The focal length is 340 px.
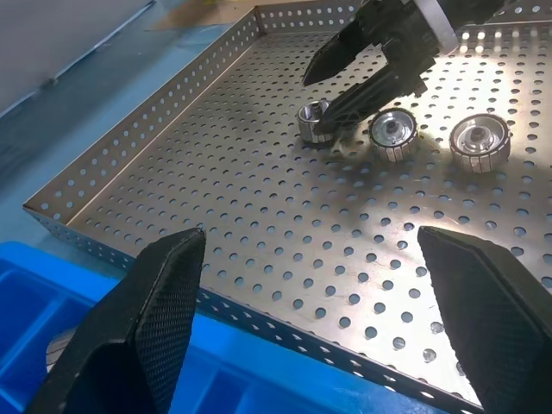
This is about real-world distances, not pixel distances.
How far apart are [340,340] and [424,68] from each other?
18.7cm

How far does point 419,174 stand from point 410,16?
0.339ft

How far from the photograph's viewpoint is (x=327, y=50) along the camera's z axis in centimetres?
29.3

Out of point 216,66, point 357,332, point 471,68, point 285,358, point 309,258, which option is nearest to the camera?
point 285,358

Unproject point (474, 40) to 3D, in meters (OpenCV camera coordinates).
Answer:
(0.199, -0.170, 0.332)

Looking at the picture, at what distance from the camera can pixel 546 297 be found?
65 millimetres

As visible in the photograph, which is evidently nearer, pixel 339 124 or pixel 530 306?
pixel 530 306

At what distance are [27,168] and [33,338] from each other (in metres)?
0.295

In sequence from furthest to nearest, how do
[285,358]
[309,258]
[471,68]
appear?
[471,68]
[309,258]
[285,358]

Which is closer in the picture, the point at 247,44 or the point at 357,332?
the point at 357,332

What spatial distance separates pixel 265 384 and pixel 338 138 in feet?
0.705

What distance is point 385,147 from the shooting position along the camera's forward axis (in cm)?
24.4

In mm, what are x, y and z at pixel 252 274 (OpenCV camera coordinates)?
(-16, 43, 217)

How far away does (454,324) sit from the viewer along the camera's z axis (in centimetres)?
8.4

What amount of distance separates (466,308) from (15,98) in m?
0.698

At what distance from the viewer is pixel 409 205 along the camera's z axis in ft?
0.731

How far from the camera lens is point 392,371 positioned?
4.95 inches

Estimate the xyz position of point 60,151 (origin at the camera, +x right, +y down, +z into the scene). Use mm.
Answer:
(-264, -70, 405)

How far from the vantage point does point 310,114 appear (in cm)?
29.5

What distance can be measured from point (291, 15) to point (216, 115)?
0.655 ft

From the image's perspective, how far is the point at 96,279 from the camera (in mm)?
175

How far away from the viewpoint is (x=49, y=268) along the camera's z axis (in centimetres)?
18.9

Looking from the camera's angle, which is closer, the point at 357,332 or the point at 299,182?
the point at 357,332
